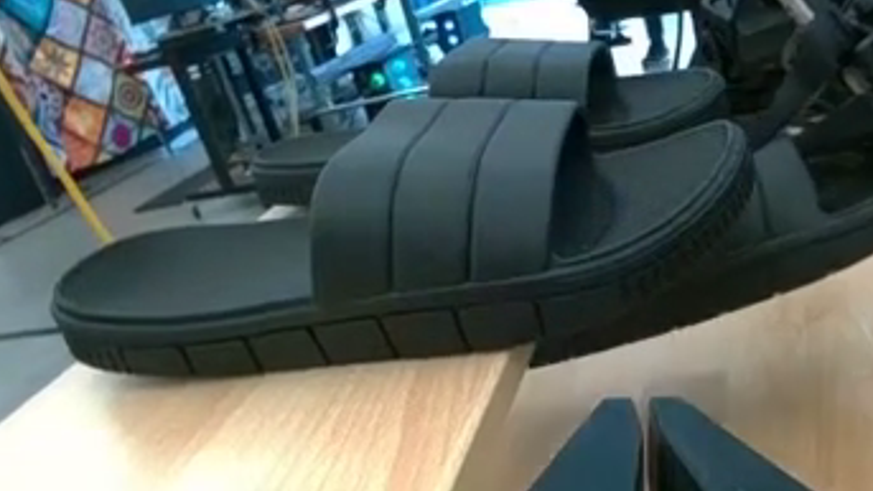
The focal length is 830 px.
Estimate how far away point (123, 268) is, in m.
0.313
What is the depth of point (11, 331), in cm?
353.5
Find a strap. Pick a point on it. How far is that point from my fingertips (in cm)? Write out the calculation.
Where the fingertips would meet: pixel (632, 425), depth ≈ 11.0 cm
Strap: pixel (433, 197), depth ≈ 25.8 cm
Forward = object depth − fingertip depth = 25.8 − 11.0 = 14.8 cm
Right of the fingertips ≈ -4.8 cm
Down from the fingertips ≈ -4.5 cm
Total distance = √(forward² + right² + down²) = √(14.8² + (-4.8)² + (-4.5)²) = 16.2 cm
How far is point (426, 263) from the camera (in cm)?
25.3
